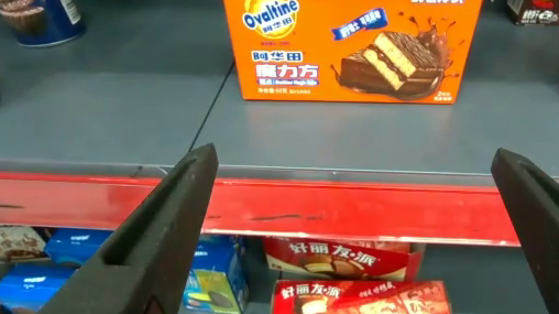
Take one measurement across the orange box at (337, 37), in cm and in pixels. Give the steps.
Physical size ≈ 18.4 cm
Endpoints: (230, 37), (472, 37)
Size in pixels = 472 - 230 = 242 px
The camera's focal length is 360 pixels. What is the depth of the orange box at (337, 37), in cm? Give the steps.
Distance from the camera = focal length × physical size / size in pixels = 360 × 18.4 / 242 = 27.4 cm
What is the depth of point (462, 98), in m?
0.306
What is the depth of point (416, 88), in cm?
29.4
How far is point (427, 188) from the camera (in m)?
0.237
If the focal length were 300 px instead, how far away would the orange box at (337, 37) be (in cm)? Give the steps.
Distance from the camera = focal length × physical size / size in pixels = 300 × 18.4 / 242 = 22.8 cm
